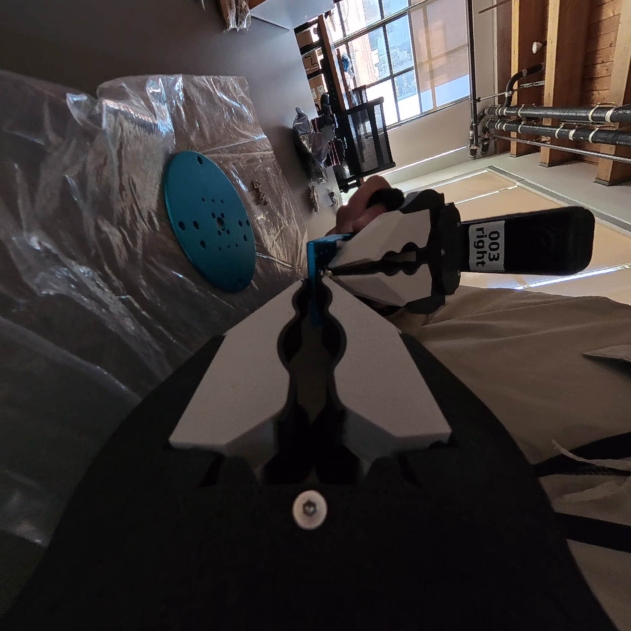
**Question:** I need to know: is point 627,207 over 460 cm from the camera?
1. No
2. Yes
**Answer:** 1

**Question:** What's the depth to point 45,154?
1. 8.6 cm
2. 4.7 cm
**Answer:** 1

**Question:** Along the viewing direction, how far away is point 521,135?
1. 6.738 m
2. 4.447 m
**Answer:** 2

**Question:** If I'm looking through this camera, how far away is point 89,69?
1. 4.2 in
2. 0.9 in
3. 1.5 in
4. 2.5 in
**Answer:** 1

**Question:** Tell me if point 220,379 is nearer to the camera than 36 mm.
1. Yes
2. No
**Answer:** 2

